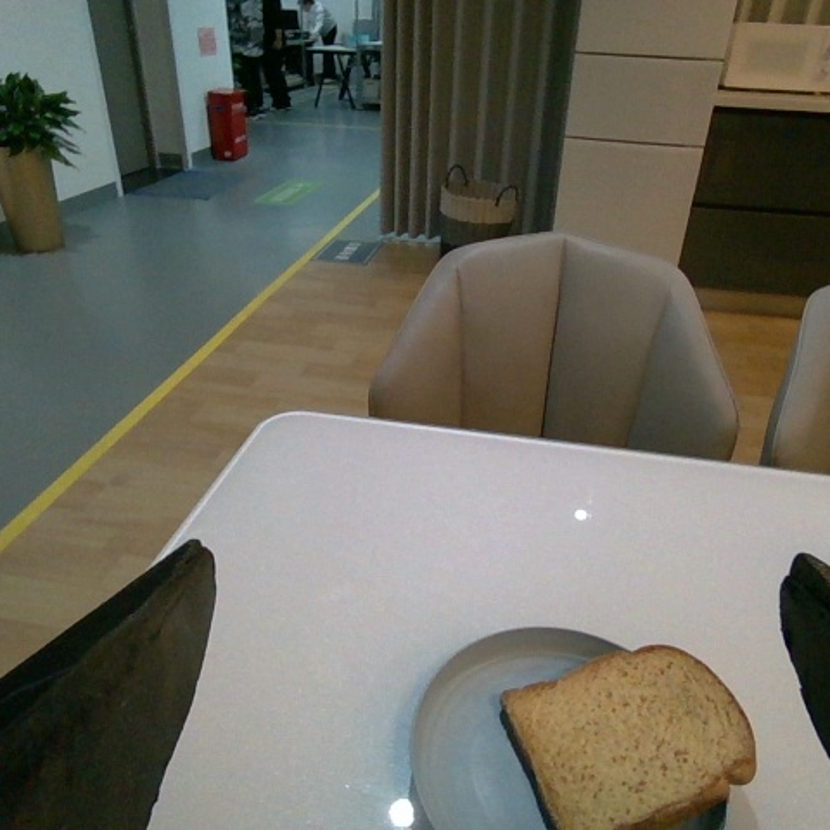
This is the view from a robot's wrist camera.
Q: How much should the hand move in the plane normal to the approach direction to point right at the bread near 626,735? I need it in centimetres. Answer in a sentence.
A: The alignment correction needed for the bread near 626,735 in the gripper's own frame is 11.7 cm right and 32.4 cm down.
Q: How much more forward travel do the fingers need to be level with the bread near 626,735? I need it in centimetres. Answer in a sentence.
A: Depth-wise, along the approach, the bread near 626,735 lies in front of the fingers by 20.4 cm.
